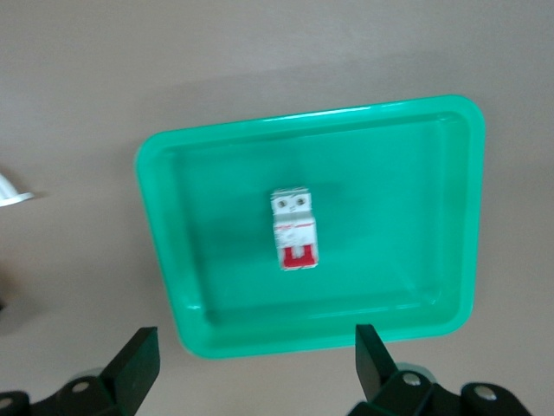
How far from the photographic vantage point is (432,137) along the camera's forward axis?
1.113 feet

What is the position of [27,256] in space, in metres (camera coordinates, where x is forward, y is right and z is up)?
(0.385, -0.292, -0.055)

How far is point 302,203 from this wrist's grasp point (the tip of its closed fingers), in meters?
0.17

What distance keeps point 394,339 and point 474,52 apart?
311mm

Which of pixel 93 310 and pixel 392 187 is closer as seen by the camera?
pixel 392 187

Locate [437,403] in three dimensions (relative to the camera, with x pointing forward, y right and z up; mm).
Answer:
(98, 47, -58)

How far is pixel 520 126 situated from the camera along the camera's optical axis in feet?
1.10

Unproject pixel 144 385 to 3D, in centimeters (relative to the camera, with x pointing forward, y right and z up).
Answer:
(13.4, -5.4, -7.1)

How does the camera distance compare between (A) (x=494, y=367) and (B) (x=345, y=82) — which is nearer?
(B) (x=345, y=82)

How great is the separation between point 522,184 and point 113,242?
45.4cm

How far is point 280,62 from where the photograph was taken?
0.32 meters

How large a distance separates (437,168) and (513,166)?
81 mm

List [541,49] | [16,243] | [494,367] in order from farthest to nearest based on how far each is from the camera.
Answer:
[494,367], [16,243], [541,49]

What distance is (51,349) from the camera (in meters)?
0.43

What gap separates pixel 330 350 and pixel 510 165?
29.8 cm

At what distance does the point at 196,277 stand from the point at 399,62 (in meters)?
0.31

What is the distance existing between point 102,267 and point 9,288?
4.75 inches

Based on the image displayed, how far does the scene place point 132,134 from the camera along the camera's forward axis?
1.119 ft

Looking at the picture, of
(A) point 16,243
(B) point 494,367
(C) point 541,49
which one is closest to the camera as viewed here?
(C) point 541,49

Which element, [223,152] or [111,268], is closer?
[223,152]

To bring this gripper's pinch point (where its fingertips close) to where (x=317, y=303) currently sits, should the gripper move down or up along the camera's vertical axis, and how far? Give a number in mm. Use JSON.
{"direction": "down", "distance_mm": 54}

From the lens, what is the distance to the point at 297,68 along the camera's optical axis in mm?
320

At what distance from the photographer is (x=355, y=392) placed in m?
0.45

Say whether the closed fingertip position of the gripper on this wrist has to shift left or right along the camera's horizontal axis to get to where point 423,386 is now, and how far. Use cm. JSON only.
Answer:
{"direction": "right", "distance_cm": 5.4}

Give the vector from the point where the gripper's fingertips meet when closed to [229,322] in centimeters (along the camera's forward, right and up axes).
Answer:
(24.3, -4.9, -7.8)

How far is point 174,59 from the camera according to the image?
318mm

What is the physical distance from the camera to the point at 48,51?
31.6 cm
